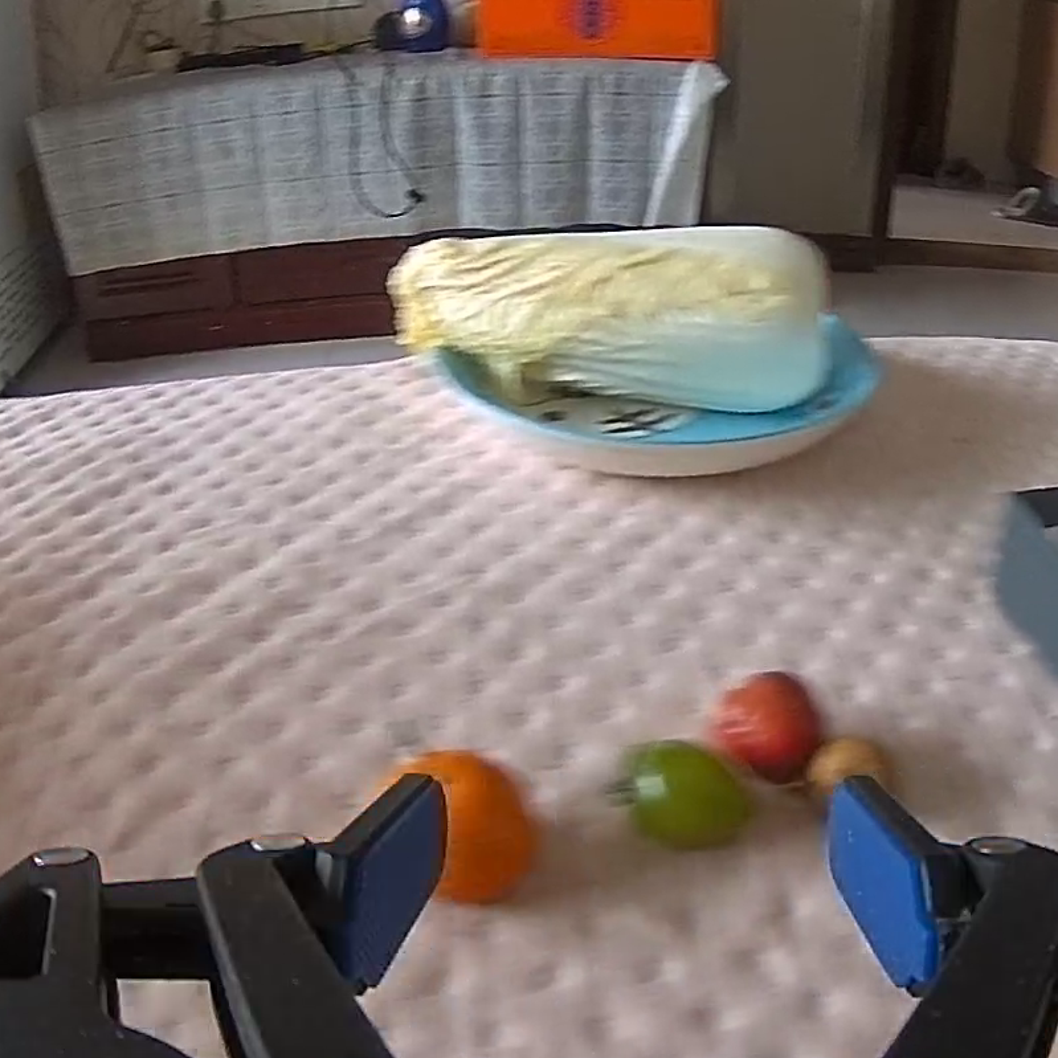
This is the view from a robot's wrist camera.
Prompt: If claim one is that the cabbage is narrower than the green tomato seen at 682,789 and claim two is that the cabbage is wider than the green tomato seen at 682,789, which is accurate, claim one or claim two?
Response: Claim two

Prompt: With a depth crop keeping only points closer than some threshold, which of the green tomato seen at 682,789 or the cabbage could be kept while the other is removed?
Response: The green tomato

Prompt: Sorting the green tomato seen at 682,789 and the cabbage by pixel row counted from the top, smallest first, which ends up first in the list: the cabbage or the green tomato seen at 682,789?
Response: The cabbage

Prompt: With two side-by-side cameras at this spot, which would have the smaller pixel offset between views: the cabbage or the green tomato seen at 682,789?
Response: The cabbage

